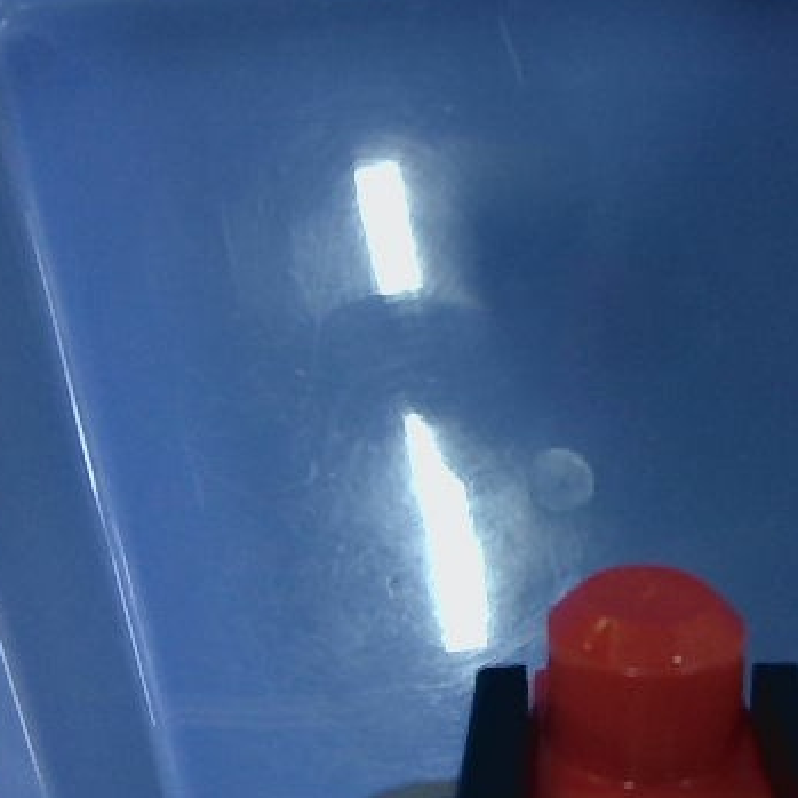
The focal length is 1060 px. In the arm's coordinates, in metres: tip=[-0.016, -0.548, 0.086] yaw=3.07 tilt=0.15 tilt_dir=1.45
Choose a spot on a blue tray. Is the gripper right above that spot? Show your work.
Blue tray: at (380, 220)
Where the gripper would land: (615, 497)
Error right in the image ≈ -0.050 m
Error up in the image ≈ 0.066 m
Image right, in the arm's axes = (cos(yaw), sin(yaw)) = (cos(3.07), sin(3.07)) = (-0.997, 0.072)
Image up, in the arm's axes = (-sin(yaw), cos(yaw)) = (-0.072, -0.997)
Move = error right * image right + error up * image up = -0.050 * (-0.997, 0.072) + 0.066 * (-0.072, -0.997) = (0.045, -0.069) m
New position = tip + move = (-0.016, -0.548) + (0.045, -0.069) = (0.029, -0.617) m
Distance to move = sqrt(0.045^2 + (-0.069)^2) = 0.082 m
Lined up (within 0.02 m)? 0.082 >= 0.02, so no
